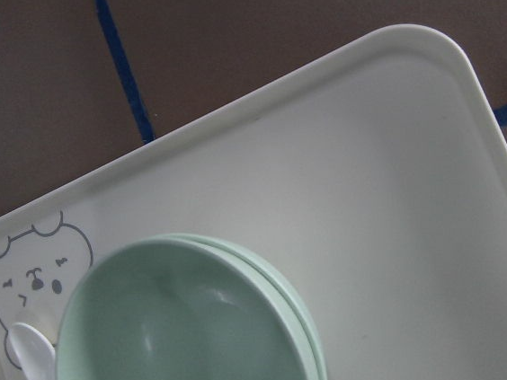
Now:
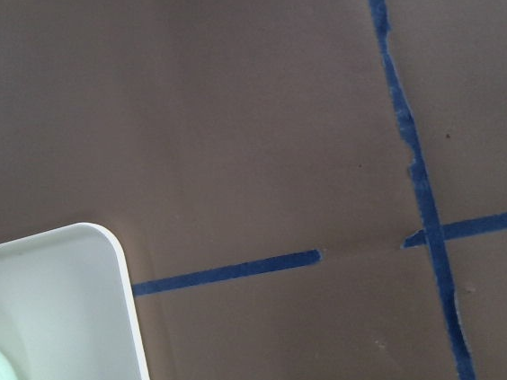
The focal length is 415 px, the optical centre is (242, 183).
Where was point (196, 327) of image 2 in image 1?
out of view
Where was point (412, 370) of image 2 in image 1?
out of view
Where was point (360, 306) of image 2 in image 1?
out of view
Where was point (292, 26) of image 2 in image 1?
out of view
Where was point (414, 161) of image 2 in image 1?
out of view
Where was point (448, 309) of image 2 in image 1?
out of view
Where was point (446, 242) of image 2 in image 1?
out of view
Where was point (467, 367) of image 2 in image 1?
out of view
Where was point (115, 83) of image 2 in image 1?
out of view
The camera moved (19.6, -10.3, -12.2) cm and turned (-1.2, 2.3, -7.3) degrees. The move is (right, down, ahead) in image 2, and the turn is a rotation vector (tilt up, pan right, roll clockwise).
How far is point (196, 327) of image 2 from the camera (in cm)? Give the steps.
Match in image 1: out of view, so can't triangulate
Depth ≈ 31.2 cm
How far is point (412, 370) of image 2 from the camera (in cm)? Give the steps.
Match in image 1: out of view, so can't triangulate
Depth ≈ 26.5 cm
